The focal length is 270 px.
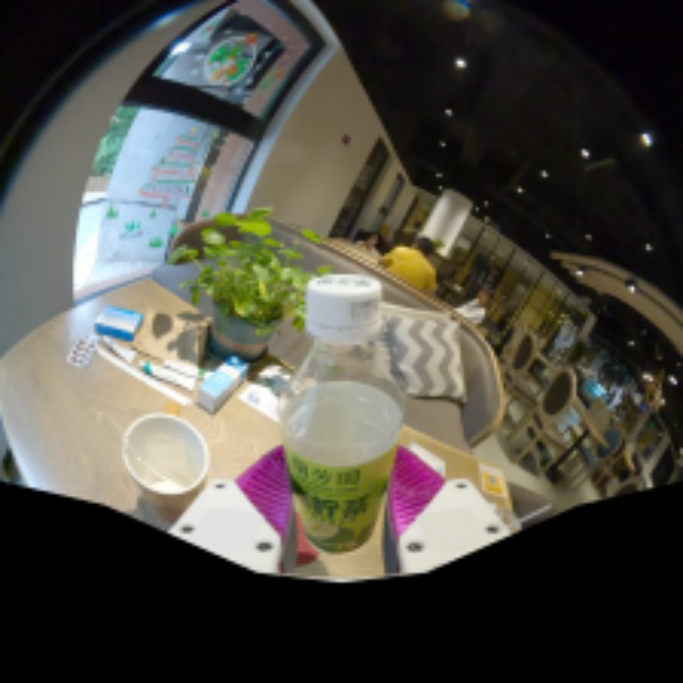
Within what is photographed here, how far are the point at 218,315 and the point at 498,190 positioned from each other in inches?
211.15

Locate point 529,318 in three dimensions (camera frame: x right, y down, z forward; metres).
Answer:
(4.584, -0.530, 5.381)

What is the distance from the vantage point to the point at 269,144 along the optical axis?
1370 millimetres

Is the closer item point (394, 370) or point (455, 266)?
point (394, 370)

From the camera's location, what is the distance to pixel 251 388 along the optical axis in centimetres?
48.2

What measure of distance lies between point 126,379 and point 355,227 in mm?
4687

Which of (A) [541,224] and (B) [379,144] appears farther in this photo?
(A) [541,224]

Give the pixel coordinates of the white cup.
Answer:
[163,458]

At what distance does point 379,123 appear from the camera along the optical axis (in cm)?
249.2

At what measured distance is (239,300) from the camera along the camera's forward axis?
415 millimetres

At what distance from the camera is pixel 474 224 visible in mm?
5180

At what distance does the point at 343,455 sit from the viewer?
0.297ft

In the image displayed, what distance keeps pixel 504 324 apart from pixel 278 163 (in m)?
6.125

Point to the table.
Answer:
(62, 413)

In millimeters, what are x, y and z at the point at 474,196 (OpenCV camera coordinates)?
(2630, -2881, 4298)

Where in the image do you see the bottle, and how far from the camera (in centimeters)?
[343,428], 9.0 centimeters

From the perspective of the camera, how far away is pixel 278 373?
21.92 inches

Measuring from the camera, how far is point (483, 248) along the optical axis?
5.309 meters

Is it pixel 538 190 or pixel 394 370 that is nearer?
pixel 394 370

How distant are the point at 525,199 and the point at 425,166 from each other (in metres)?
2.171
